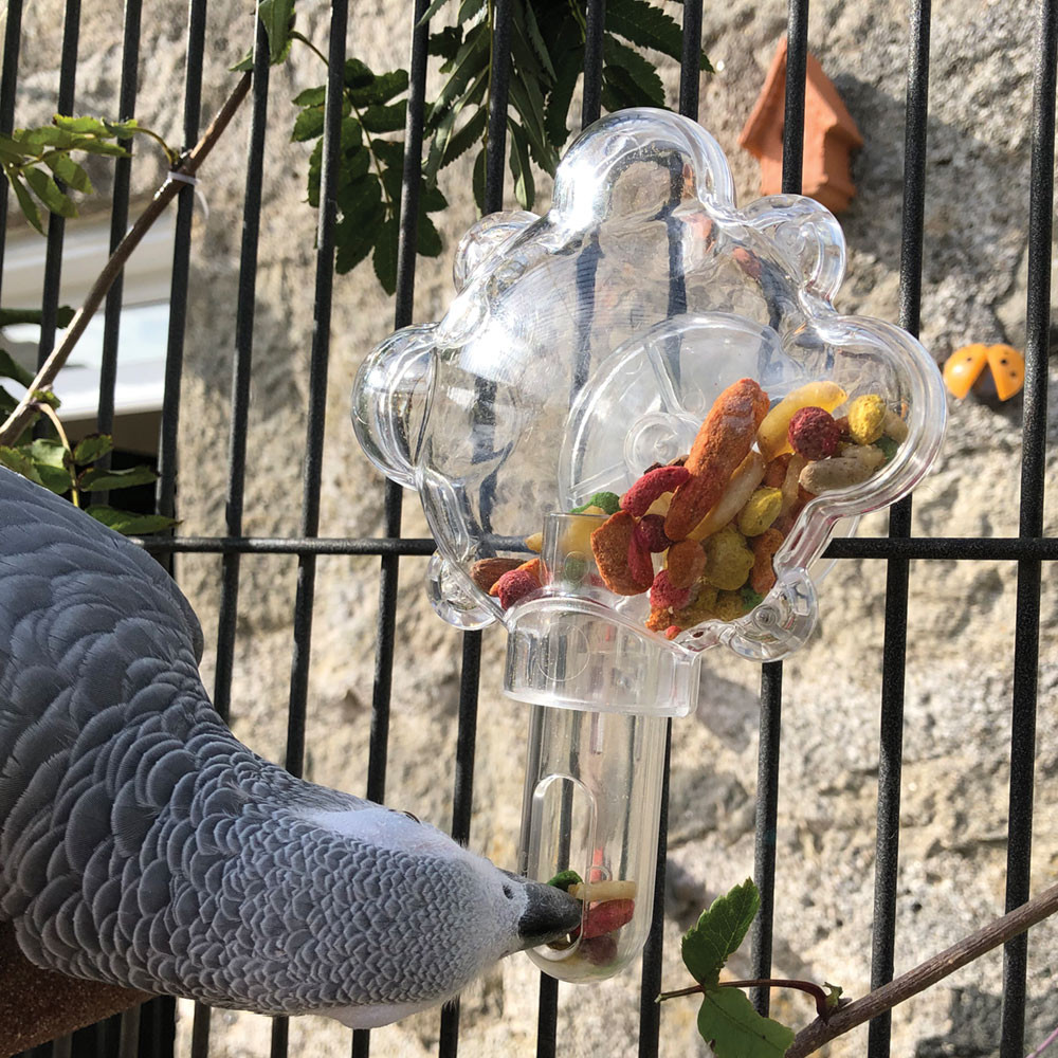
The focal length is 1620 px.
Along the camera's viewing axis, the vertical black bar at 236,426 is 404 mm out.
